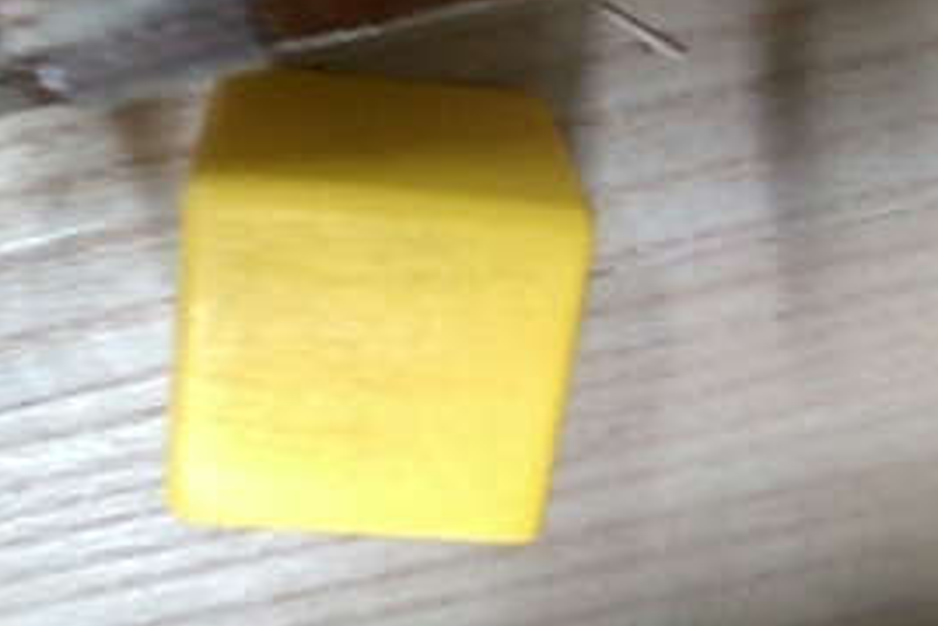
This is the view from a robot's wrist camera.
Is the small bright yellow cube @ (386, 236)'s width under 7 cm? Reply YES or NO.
YES
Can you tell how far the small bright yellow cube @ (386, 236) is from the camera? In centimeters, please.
16.5
